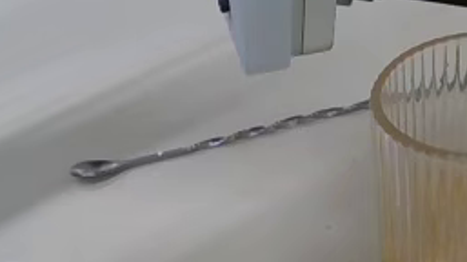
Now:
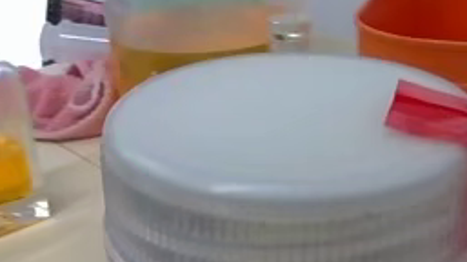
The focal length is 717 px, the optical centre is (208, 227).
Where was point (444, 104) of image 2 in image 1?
moved
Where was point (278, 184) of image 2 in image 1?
out of view
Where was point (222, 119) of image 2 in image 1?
out of view
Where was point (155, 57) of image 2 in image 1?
out of view
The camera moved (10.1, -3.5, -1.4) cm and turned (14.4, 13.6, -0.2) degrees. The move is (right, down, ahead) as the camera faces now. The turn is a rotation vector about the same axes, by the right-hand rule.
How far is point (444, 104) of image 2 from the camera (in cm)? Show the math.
Same point in image 1: it moved, so can't triangulate
Depth ≈ 6.3 cm
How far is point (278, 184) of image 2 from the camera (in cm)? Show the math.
Same point in image 1: out of view, so can't triangulate
Depth ≈ 5.6 cm
